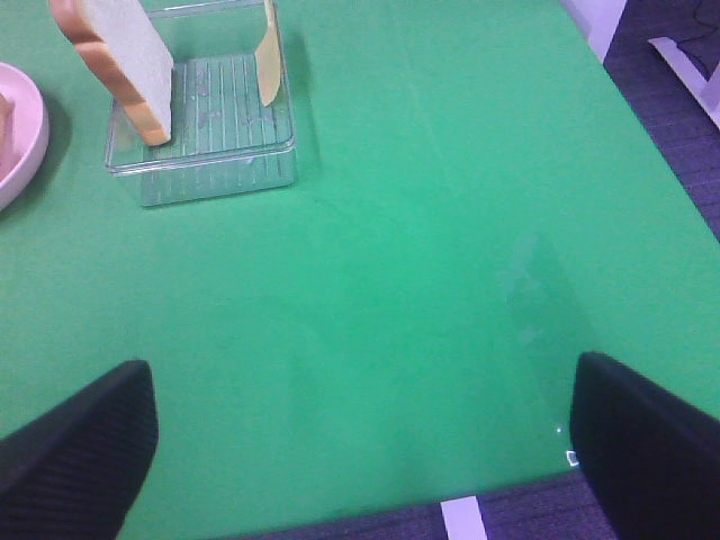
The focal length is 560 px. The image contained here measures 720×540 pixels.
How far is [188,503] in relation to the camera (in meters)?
0.304

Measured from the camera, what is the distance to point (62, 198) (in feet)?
1.424

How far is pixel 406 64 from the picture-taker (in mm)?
510

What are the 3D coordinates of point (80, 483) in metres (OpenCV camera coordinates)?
(-0.044, 0.037, 0.090)

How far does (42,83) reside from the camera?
20.25 inches

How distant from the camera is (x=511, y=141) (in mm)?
449

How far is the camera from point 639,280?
37.1 centimetres

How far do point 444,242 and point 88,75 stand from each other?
36.6cm

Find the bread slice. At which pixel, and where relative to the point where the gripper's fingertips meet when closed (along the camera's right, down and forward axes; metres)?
[131,63], offset (-0.168, -0.168, 0.295)

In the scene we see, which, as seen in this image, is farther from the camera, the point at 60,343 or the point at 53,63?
the point at 53,63

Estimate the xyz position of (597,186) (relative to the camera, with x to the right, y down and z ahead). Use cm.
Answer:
(17.6, -4.8, 41.9)

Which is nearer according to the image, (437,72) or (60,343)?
(60,343)

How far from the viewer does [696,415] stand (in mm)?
92

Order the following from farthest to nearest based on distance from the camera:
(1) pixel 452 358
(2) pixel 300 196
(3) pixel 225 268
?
(2) pixel 300 196 > (3) pixel 225 268 > (1) pixel 452 358

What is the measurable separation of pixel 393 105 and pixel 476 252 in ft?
0.535

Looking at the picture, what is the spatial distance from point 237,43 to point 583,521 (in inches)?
25.72

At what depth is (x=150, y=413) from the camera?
117 mm

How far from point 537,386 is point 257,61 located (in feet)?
1.162
